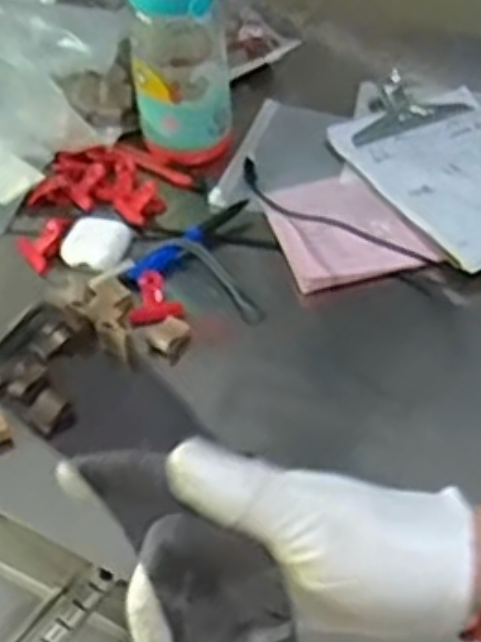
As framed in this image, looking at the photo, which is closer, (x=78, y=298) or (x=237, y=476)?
(x=237, y=476)

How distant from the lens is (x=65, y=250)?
78.5cm

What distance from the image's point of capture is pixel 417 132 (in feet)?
2.875

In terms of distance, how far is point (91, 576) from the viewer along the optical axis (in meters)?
0.541

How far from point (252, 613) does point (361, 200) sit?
47.8 cm

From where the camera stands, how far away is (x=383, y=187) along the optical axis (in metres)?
0.829

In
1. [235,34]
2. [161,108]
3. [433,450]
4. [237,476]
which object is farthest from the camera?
[235,34]

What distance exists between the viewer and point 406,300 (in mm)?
765

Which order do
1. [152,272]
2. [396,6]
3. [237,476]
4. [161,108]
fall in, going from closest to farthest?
[237,476], [152,272], [161,108], [396,6]

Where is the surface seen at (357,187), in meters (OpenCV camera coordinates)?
(0.095, -0.106, 0.835)

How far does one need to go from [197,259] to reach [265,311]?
0.067 metres

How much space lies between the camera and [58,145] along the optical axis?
33.76 inches

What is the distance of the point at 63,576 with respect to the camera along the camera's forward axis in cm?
56.5

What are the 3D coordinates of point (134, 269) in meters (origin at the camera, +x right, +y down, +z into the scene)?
(-0.076, -0.037, 0.756)

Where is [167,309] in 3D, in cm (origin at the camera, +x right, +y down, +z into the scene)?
(-5.1, -0.7, 73.6)

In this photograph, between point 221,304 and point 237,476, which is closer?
point 237,476

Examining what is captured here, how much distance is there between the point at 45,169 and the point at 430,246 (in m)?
0.320

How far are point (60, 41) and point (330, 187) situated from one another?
0.233 metres

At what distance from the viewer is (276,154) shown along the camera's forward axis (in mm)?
870

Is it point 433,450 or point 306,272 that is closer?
point 433,450

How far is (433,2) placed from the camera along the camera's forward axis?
169.4 cm

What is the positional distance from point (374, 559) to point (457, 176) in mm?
532

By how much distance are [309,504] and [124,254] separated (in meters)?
0.463
